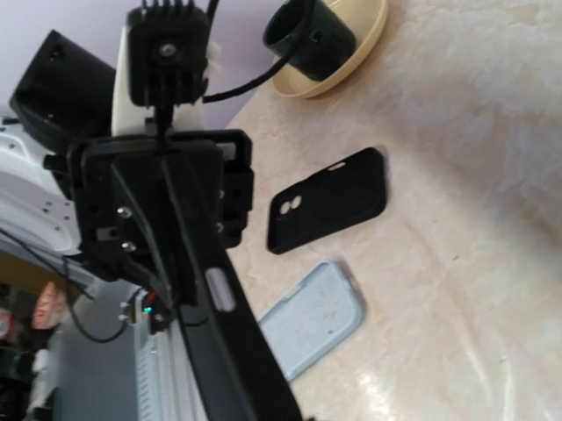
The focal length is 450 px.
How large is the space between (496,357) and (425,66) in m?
0.299

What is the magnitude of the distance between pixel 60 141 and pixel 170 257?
0.536 ft

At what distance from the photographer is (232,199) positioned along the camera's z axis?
0.846 ft

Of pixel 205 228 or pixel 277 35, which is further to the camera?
pixel 277 35

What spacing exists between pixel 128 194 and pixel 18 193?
1.227ft

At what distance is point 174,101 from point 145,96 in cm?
1.4

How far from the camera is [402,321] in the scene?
1.093ft

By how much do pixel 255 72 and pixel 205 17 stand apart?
0.583m

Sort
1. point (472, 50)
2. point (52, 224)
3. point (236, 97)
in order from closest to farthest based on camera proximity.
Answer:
point (472, 50), point (52, 224), point (236, 97)

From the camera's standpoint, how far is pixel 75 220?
0.539 meters

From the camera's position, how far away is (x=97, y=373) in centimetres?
70.1

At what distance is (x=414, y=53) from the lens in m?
0.459

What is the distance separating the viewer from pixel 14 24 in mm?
587

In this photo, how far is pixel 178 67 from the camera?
0.192 meters

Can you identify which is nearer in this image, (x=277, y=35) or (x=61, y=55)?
(x=61, y=55)

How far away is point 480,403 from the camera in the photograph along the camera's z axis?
10.23 inches

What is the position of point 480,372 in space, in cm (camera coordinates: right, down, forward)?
(13.4, 10.6, 27.0)

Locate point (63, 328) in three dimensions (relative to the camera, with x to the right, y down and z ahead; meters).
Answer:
(-0.481, 0.266, 0.936)

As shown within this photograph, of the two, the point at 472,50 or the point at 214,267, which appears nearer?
the point at 214,267

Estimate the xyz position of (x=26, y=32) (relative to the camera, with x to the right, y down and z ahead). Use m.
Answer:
(-0.379, -0.271, 0.599)

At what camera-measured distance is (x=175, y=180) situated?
0.166 meters

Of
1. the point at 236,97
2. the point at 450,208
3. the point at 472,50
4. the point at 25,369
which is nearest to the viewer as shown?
the point at 450,208

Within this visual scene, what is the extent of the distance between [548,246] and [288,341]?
0.241 meters
